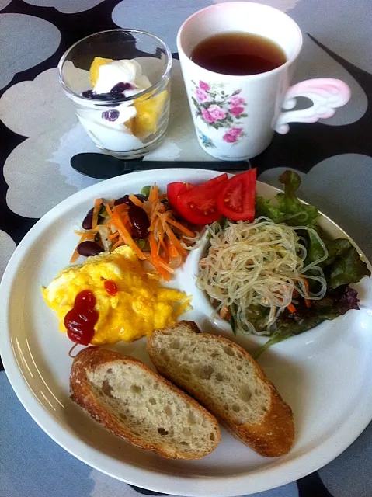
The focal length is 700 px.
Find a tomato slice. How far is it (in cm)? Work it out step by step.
Pixel: (238, 196)
Edges: (231, 218), (249, 169)
Span in the image = √((249 - 231)² + (218 - 169)²) = 52 px
Actual span ≈ 3.5 cm
Depth = focal length × actual span / span in the image = 700 × 3.5 / 52 = 47.1 cm
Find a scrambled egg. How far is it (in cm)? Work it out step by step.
Pixel: (125, 304)
Edges: (43, 288), (189, 308)
Span in the image = √((189 - 43)² + (308 - 288)²) = 147 px
Actual span ≈ 9.5 cm
Depth = focal length × actual span / span in the image = 700 × 9.5 / 147 = 45.2 cm
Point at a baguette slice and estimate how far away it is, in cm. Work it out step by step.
Pixel: (141, 404)
Edges: (73, 364), (214, 448)
Span in the image = √((214 - 73)² + (448 - 364)²) = 164 px
Actual span ≈ 9.7 cm
Depth = focal length × actual span / span in the image = 700 × 9.7 / 164 = 41.4 cm
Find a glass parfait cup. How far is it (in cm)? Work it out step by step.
Pixel: (114, 106)
Edges: (100, 32), (140, 156)
Span in the image = √((140 - 100)² + (156 - 32)²) = 130 px
Actual span ≈ 9.6 cm
Depth = focal length × actual span / span in the image = 700 × 9.6 / 130 = 51.7 cm
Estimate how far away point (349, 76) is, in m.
0.572
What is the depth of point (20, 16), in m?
0.646
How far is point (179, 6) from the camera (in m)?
0.640
